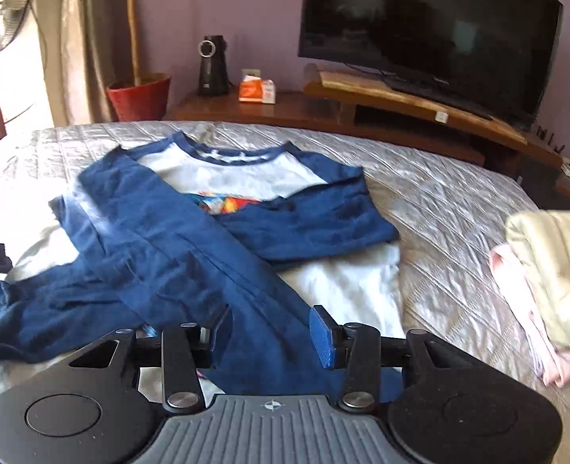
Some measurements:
<question>Which sits closer to the camera, the point at 128,232 or the point at 301,331, in this frame?</question>
<answer>The point at 301,331</answer>
<question>Which is closest to the camera between the point at 281,315 and the point at 405,53?</question>
<answer>The point at 281,315</answer>
<question>Give me the range from the camera to the point at 273,235. Use mm.</question>
<answer>279 millimeters</answer>
<question>Which lies at a shorter distance from the camera: the point at 122,62 or the point at 51,239?</question>
<answer>The point at 51,239</answer>
<question>Give the 3D distance separating the point at 281,315 and the point at 405,53. Use mm.</question>
<answer>1055 millimeters</answer>
<question>How much is the distance from the point at 301,331 to the point at 128,232, in mm?</question>
<answer>189 millimeters</answer>
